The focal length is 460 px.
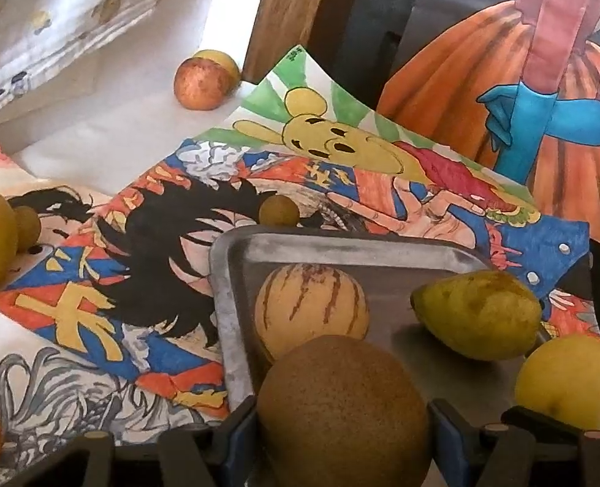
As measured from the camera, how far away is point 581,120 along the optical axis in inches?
26.60

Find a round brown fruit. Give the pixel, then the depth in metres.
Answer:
(342, 426), 0.116 metres

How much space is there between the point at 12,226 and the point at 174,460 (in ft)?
0.571

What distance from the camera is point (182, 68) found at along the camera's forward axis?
1.553ft

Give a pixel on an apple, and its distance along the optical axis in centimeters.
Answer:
[204,83], 47.1 centimeters

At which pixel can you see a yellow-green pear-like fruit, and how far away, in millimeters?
(477, 313), 221 millimeters

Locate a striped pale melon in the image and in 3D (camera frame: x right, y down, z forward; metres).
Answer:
[311, 310], at (0.005, 0.027, 0.186)

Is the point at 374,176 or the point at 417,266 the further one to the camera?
the point at 374,176

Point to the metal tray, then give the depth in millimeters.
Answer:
(231, 313), 217 millimeters

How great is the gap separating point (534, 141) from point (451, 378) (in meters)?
0.650

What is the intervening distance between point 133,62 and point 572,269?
1.569ft

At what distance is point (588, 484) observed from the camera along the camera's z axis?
60 mm

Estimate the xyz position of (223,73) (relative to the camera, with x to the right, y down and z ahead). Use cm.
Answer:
(-9.0, -19.7, 49.5)

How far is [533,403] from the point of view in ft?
0.563

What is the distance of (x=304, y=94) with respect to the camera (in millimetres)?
553

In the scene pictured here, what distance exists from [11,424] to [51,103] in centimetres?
30.7

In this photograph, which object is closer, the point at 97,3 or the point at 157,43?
the point at 97,3

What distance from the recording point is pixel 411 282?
29.3 centimetres

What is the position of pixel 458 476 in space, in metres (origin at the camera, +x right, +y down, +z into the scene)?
(0.038, 0.056, 0.095)

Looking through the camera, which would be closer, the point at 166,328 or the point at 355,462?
the point at 355,462

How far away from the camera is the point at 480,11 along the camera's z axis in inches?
25.52

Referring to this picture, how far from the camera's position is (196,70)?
46.7 centimetres

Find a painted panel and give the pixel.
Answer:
[587, 56]
